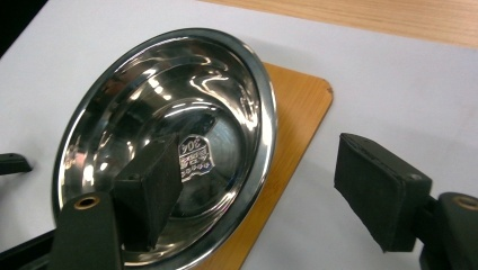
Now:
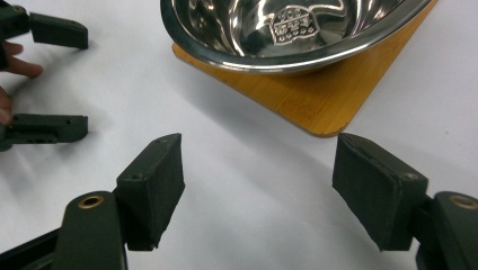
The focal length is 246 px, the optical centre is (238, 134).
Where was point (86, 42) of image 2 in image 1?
[27, 167]
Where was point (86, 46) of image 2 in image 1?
[29, 169]
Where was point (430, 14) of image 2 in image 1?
[309, 146]
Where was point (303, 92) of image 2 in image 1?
hidden
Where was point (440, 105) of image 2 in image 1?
[315, 258]
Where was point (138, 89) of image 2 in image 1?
hidden
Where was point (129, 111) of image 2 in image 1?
hidden
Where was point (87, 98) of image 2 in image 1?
[28, 229]
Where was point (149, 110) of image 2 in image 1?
hidden
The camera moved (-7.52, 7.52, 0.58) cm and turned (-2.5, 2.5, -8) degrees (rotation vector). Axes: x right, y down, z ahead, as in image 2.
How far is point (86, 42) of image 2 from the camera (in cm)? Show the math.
Match in image 1: (27, 167)
Lens distortion: small
Corrected for the turn = (27, 167) rotated by (2.5, -2.5, 8) degrees = (6, 126)
Shift in y = 126 − 42 = 84 px
Pixels from centre = 126 − 134 = -8 px
Depth = (focal length × move down − pixels from centre × move ahead) ÷ shift = (246 × 7.52 − (-8) × 0.58) ÷ 84 = (1849.92 − (-4.64)) ÷ 84 = 1854.56 ÷ 84 = 22.1 cm
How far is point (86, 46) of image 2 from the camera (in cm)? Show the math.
Match in image 1: (29, 169)
Lens distortion: small
Corrected for the turn = (29, 169) rotated by (2.5, -2.5, 8) degrees = (8, 128)
Shift in y = 128 − 46 = 82 px
Pixels from centre = 128 − 134 = -6 px
Depth = (focal length × move down − pixels from centre × move ahead) ÷ shift = (246 × 7.52 − (-6) × 0.58) ÷ 82 = (1849.92 − (-3.48)) ÷ 82 = 1853.4 ÷ 82 = 22.6 cm
